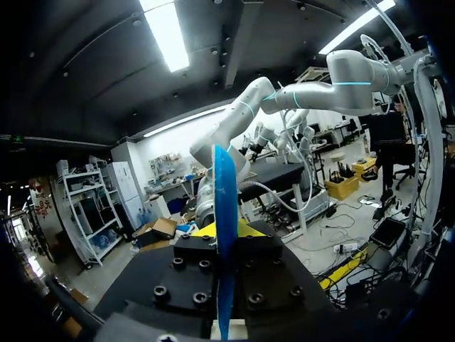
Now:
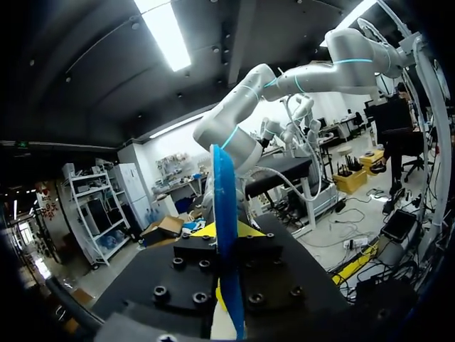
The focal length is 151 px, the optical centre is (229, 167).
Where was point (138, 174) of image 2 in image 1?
[131, 173]
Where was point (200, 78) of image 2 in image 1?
[196, 79]
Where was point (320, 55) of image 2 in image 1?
[318, 61]
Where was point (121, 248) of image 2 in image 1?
[114, 248]
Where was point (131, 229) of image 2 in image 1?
[123, 229]
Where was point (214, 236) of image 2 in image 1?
on the gripper
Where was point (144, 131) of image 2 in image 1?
[138, 129]
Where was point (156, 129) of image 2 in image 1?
[150, 128]
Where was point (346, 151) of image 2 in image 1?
[339, 157]
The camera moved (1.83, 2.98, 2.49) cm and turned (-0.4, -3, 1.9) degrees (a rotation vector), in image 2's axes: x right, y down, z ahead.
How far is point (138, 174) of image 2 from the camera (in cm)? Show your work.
Match in image 1: (131, 173)
Lens distortion: too large to triangulate
Estimated depth ~ 407.5 cm
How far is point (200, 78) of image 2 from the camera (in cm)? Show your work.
Match in image 1: (196, 79)
Lens distortion: too large to triangulate
Estimated depth ~ 356.8 cm
